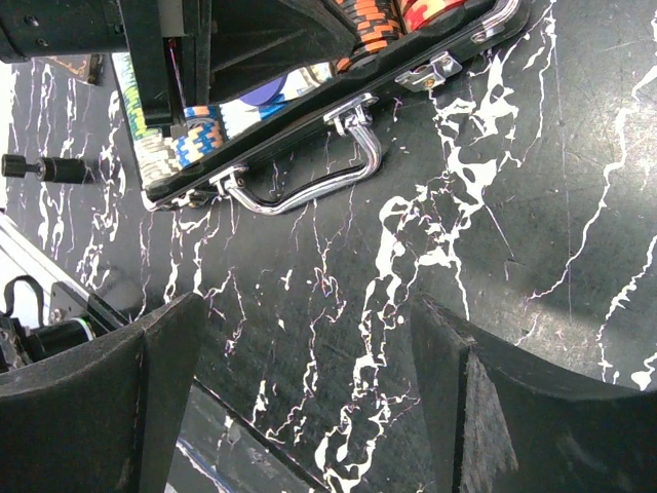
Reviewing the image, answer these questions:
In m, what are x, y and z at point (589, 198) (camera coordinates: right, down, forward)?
(0.123, -0.022, 0.209)

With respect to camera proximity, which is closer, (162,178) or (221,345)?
(162,178)

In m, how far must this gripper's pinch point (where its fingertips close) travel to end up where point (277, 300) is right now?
0.18

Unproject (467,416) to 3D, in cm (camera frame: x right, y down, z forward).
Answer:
(2.8, 3.5, 9.0)

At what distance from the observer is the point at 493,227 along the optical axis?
9.29 inches

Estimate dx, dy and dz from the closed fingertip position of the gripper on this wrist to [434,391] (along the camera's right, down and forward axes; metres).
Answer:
(0.036, 0.019, -0.033)

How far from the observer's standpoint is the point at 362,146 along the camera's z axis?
0.25 meters

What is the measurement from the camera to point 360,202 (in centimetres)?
28.1

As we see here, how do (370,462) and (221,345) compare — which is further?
(221,345)

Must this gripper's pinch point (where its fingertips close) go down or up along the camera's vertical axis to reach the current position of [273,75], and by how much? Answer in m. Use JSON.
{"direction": "up", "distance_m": 0.098}

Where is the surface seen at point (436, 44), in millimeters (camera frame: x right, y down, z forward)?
(51, -95, 210)

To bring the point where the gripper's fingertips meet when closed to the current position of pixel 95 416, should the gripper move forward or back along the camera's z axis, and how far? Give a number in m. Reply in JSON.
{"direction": "back", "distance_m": 0.069}

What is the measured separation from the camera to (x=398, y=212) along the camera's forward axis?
26.7 cm

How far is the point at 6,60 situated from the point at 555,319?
9.86 inches

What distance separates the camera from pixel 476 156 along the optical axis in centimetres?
23.8

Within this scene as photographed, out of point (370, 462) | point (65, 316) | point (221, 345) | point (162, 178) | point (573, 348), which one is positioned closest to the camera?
point (573, 348)

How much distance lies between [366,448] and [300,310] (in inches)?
4.04

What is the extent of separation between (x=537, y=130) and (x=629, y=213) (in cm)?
5.7

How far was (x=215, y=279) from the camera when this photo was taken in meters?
0.37

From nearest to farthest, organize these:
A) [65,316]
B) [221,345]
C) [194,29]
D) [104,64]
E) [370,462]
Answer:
[194,29]
[370,462]
[221,345]
[104,64]
[65,316]

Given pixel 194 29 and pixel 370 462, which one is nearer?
pixel 194 29

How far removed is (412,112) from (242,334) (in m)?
0.21

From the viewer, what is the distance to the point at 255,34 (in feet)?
0.59

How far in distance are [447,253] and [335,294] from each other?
8.3 centimetres

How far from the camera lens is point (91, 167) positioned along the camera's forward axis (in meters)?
0.47

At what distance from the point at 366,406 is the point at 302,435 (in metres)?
0.07

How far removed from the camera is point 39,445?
6.4 centimetres
